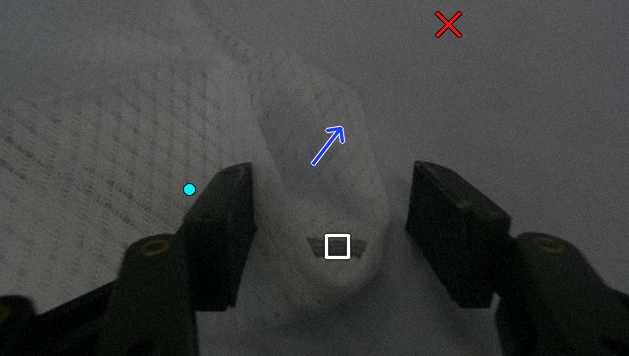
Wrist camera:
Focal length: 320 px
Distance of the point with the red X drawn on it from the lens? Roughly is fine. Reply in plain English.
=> It's roughly 5 inches from the lens.
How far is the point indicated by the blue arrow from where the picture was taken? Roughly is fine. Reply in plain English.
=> Somewhere near 4 inches.
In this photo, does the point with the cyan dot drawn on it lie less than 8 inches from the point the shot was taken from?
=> Yes
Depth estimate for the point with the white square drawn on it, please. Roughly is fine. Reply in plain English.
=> 3 inches.
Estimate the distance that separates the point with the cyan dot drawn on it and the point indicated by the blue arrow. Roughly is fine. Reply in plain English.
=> Roughly 2 inches.
